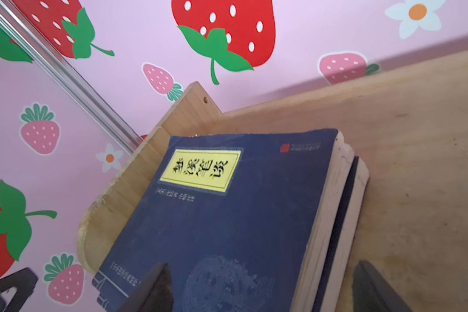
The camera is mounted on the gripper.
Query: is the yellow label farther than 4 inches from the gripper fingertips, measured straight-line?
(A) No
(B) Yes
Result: (B)
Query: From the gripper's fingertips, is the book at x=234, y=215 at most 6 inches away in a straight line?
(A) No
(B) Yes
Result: (B)
